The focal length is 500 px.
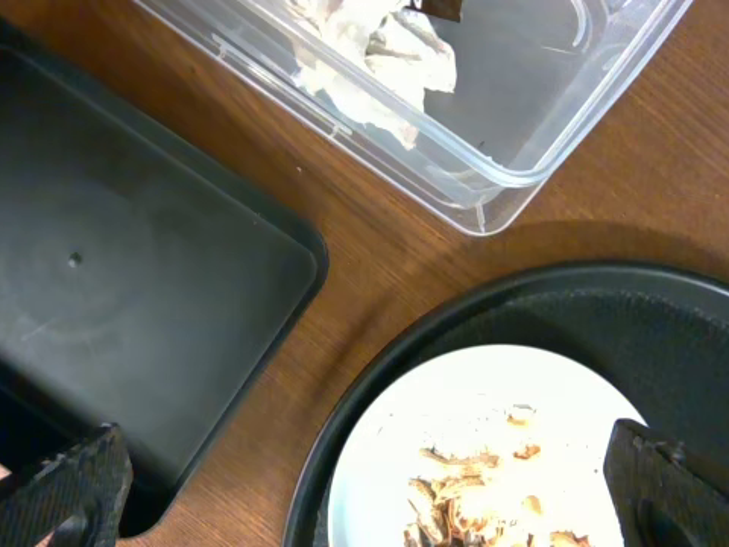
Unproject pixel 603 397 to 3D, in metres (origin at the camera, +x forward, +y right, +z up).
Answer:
(0.270, 0.133, -0.069)

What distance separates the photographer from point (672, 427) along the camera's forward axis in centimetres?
28.3

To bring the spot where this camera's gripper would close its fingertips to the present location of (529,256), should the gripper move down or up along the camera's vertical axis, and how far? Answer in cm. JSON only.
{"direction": "up", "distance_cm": 4.5}

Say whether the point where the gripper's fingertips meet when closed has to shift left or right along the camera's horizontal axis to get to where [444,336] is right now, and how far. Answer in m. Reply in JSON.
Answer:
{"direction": "right", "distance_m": 0.046}

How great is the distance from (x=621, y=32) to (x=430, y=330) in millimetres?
220

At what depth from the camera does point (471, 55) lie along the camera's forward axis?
0.985 ft

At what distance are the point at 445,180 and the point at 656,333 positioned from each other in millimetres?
154

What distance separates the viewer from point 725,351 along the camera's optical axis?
0.286 m

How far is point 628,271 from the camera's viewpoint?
27.9 centimetres

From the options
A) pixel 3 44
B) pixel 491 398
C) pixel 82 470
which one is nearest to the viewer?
pixel 82 470

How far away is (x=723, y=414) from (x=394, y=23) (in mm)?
297

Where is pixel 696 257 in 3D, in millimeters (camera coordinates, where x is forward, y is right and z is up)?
(295, 203, 10)

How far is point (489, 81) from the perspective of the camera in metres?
0.299

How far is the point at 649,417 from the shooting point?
0.284m

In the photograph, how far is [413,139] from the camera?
290 millimetres

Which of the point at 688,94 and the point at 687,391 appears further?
the point at 688,94

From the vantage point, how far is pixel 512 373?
277 mm

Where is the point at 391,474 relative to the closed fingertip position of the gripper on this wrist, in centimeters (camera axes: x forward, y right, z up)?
(18.0, 1.4, -7.9)

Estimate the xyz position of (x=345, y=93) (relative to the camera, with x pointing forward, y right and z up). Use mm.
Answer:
(287, -11, 105)

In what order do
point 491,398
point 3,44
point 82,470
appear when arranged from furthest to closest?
point 3,44, point 491,398, point 82,470

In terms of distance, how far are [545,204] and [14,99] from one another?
329mm

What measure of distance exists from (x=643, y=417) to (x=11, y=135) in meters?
0.412

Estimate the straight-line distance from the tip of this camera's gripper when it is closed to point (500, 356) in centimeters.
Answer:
19.5

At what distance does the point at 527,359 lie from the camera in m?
0.274

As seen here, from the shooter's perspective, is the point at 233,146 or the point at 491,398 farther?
the point at 233,146

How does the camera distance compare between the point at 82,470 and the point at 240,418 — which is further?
the point at 240,418

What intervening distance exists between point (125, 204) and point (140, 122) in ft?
0.161
